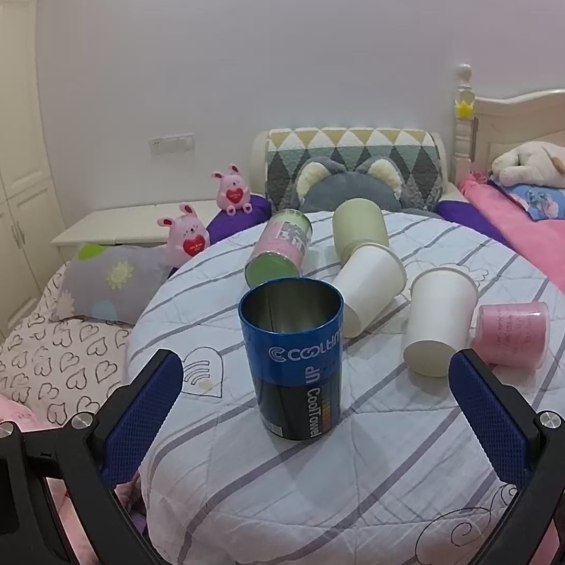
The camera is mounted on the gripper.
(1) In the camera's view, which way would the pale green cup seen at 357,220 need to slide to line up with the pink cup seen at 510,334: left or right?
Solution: right
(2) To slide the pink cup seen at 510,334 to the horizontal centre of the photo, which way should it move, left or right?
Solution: left
